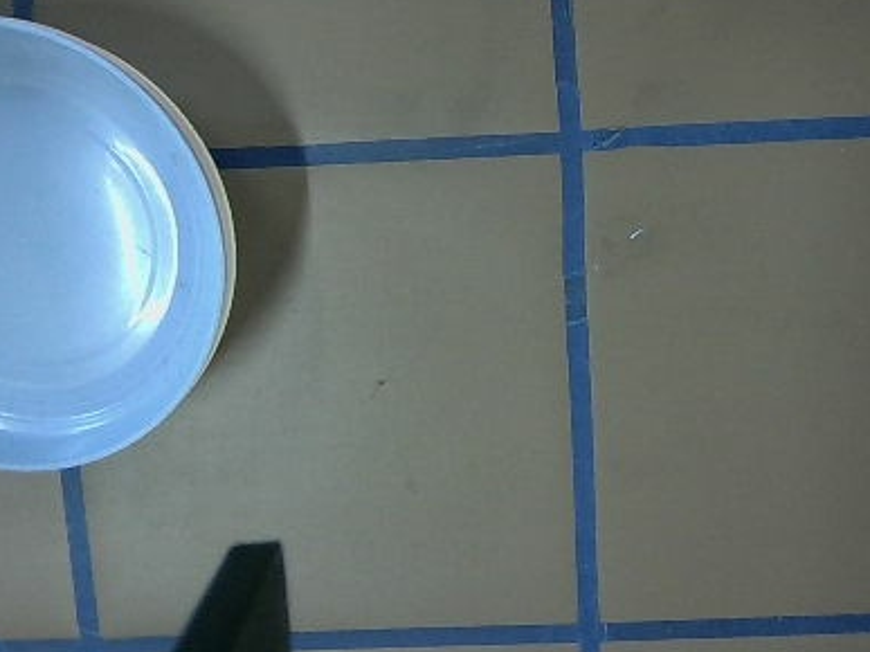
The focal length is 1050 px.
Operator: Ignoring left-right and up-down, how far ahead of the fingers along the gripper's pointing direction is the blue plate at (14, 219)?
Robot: 0.323m
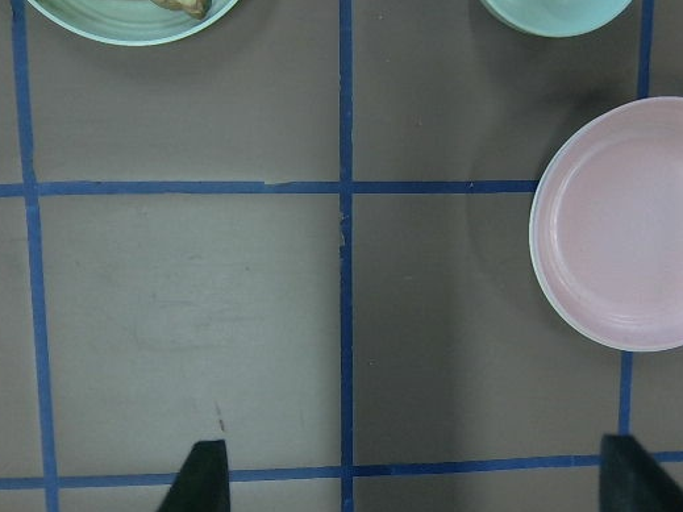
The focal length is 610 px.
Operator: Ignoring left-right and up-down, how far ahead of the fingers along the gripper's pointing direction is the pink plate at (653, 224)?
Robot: 0.351m
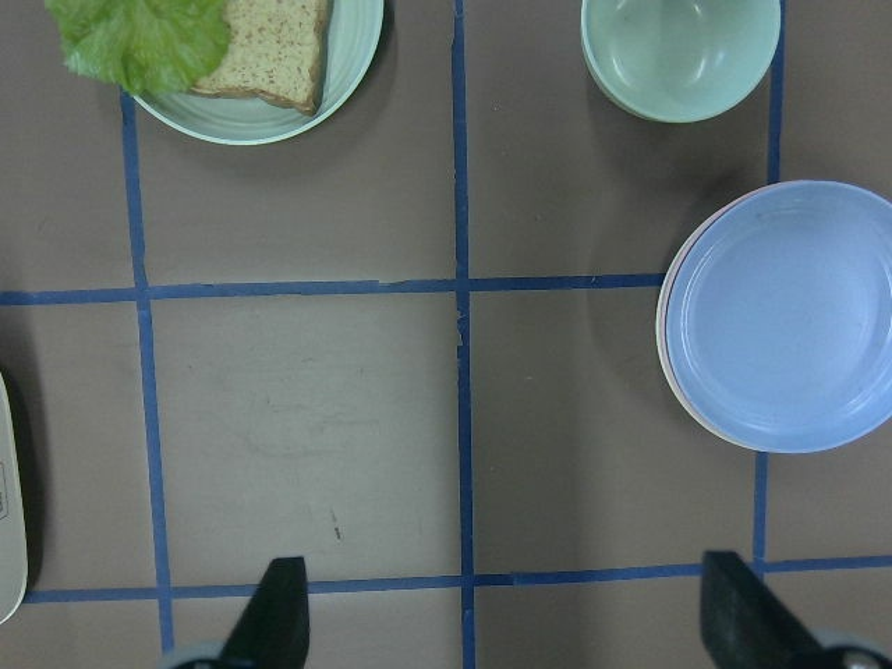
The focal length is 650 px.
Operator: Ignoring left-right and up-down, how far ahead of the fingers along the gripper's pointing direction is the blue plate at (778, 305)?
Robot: 0.351m
